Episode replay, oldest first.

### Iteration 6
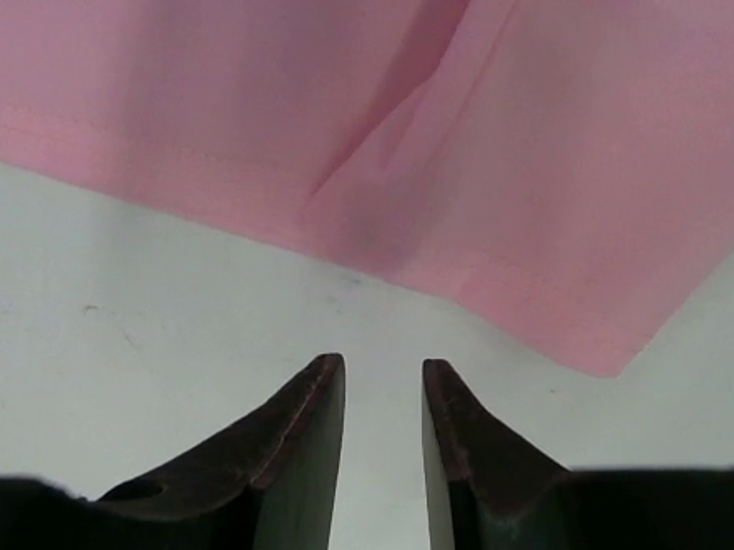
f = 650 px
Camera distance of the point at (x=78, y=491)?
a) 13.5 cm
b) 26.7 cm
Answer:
b) 26.7 cm
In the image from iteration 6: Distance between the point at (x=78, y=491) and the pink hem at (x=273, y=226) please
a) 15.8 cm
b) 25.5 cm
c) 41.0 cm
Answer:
a) 15.8 cm

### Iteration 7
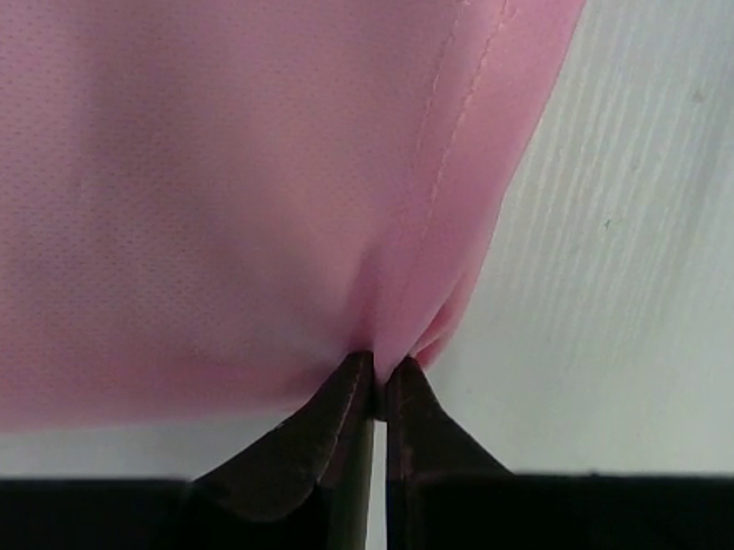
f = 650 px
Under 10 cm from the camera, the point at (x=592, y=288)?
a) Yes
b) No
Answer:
b) No
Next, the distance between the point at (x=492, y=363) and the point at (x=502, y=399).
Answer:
1.3 cm
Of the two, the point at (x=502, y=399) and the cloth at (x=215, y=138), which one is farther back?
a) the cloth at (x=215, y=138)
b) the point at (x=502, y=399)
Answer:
b) the point at (x=502, y=399)
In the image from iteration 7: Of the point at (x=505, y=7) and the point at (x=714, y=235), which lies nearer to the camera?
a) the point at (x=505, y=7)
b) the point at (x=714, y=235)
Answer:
a) the point at (x=505, y=7)
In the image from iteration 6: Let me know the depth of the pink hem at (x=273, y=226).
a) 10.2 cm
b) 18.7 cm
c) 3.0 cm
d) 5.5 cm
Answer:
b) 18.7 cm
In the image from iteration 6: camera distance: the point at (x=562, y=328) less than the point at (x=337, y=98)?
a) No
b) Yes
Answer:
a) No
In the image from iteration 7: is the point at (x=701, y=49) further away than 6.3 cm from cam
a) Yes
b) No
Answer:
a) Yes
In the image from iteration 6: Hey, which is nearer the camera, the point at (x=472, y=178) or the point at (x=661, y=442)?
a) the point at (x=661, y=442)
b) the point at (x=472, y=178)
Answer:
b) the point at (x=472, y=178)
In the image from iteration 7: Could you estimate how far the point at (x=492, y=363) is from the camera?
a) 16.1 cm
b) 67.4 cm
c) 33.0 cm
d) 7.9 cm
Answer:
a) 16.1 cm
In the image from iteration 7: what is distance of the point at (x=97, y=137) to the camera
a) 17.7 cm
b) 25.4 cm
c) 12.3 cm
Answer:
c) 12.3 cm
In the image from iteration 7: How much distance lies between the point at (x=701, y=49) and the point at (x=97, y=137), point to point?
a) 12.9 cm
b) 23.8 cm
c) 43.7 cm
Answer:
a) 12.9 cm
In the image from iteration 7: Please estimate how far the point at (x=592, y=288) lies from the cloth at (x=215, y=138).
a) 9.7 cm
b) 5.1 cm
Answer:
a) 9.7 cm
